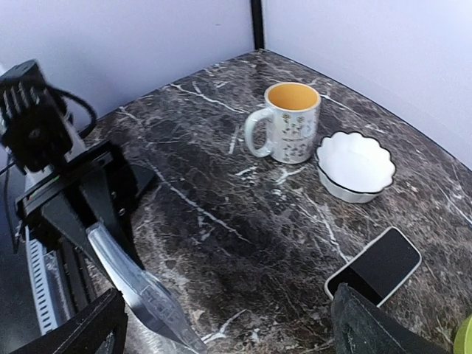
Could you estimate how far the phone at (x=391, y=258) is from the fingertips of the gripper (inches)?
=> 12.1 in
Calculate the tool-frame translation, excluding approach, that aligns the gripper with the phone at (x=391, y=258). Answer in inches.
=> right 8.9 in / down 5.5 in
